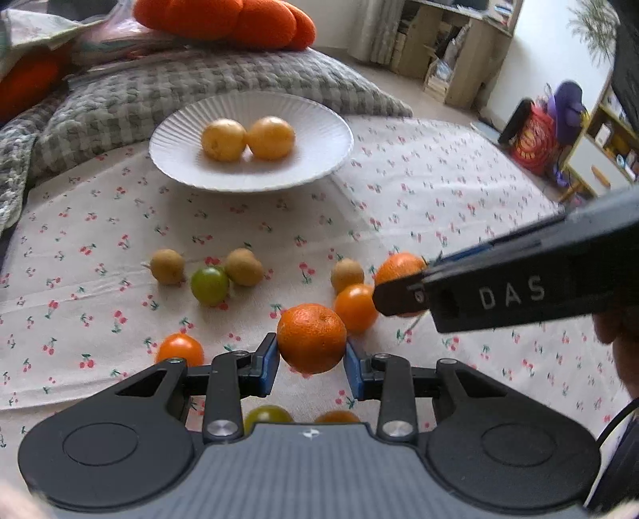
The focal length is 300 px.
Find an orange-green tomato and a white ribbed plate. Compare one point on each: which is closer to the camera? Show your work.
Orange-green tomato: pixel (356, 310), depth ≈ 19.2 cm
White ribbed plate: pixel (322, 135), depth ≈ 30.6 cm
Compare the depths: 19.2 < 30.6
Closer: orange-green tomato
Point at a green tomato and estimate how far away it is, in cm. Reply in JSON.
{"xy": [209, 283], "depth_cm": 19.5}
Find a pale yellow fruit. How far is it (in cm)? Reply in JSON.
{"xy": [223, 139], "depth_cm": 26.9}
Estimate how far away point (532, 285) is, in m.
0.06
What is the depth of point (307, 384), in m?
0.18
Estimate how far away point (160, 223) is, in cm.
24.4
